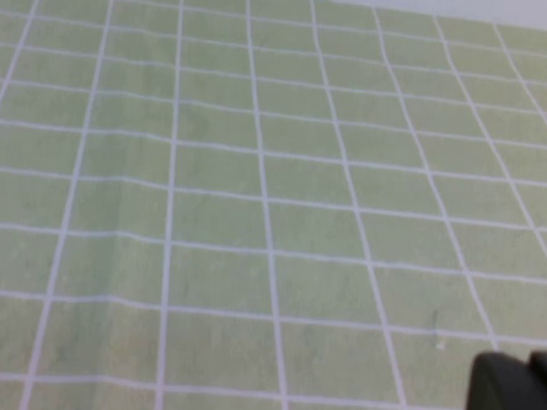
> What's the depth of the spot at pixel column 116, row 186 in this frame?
14.6 inches
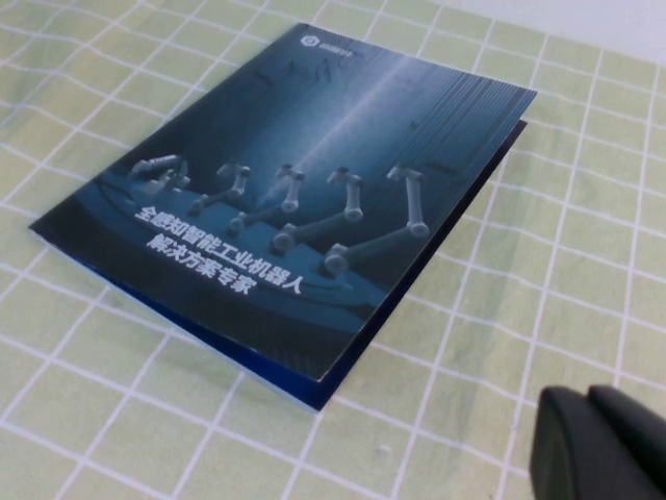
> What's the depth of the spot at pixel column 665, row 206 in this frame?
17.8 inches
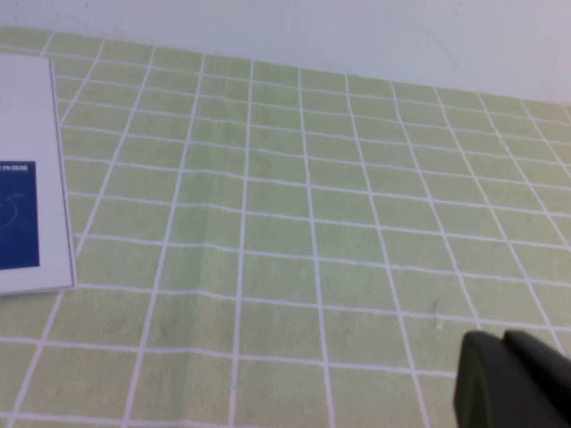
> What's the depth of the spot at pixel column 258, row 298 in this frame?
12.7 inches
